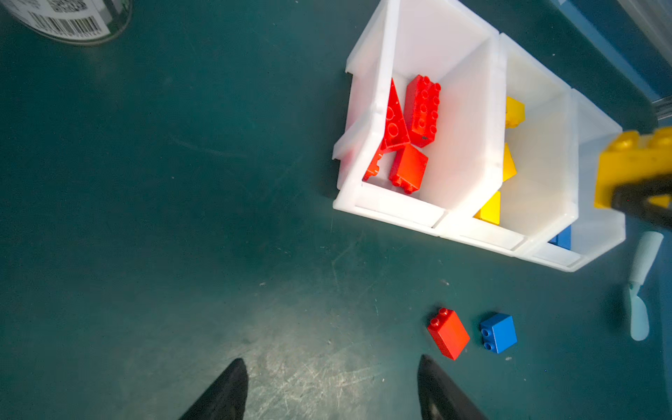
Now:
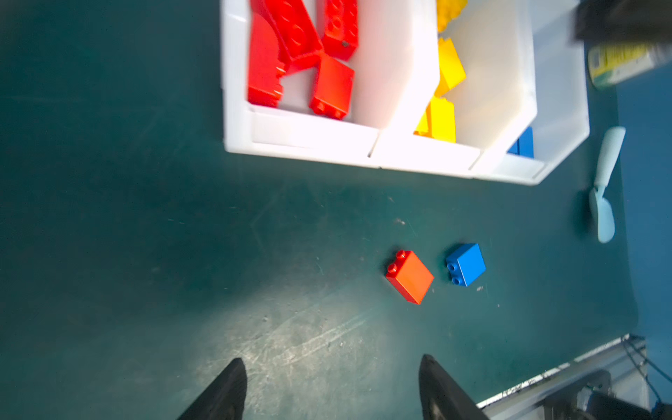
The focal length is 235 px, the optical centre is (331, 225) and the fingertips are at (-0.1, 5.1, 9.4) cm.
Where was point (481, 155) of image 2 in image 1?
[525, 241]
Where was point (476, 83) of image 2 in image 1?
[524, 180]
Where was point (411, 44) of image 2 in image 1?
[484, 154]
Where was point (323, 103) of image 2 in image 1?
[401, 179]
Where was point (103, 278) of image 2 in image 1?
[228, 283]
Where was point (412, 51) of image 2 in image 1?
[485, 160]
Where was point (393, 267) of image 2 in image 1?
[436, 322]
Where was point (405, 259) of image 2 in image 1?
[448, 317]
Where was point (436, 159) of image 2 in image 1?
[485, 237]
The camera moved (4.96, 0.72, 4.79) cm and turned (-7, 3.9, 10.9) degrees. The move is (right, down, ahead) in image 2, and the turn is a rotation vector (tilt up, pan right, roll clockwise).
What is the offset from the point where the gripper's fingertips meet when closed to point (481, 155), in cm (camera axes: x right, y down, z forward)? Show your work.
Match in image 1: (525, 241)
Lens distortion: small, but non-square pixels can throw off triangulation
Depth ≈ 22.9 cm
Right of the camera ≈ 14.6 cm
Down from the camera ≈ -6.4 cm
From the fingertips = (right, down, depth) - fingertips = (14.6, -6.4, 22.9) - (-0.1, 5.1, 9.4) = (14.7, -11.5, 13.5) cm
Between the fingers? no
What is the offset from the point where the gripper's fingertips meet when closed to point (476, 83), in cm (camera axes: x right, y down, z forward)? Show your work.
Match in image 1: (524, 180)
Lens distortion: small, but non-square pixels can throw off triangulation
Depth ≈ 22.9 cm
Right of the camera ≈ 14.1 cm
Down from the camera ≈ -12.9 cm
From the fingertips = (right, down, depth) - fingertips = (14.1, -12.9, 22.9) - (-0.1, 5.1, 9.4) = (14.2, -18.0, 13.5) cm
Between the fingers? no
